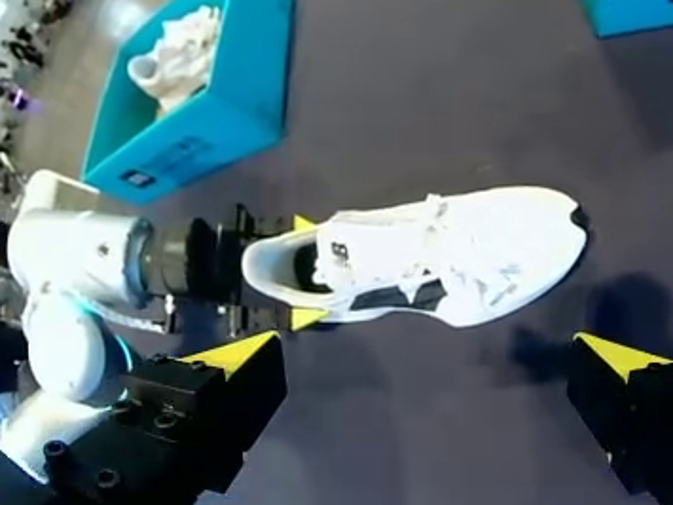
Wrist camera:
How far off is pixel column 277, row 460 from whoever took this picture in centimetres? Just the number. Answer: 44.3
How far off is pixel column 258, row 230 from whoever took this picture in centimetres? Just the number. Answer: 40.3
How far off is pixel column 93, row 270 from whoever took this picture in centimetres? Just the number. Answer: 35.4
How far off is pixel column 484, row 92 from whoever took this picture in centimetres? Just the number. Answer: 37.0
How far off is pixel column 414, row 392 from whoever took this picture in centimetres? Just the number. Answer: 36.5
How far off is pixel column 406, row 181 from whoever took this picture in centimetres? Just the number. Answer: 40.4
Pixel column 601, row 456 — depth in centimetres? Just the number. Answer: 25.9
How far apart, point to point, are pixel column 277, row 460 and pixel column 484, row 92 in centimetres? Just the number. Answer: 48.8
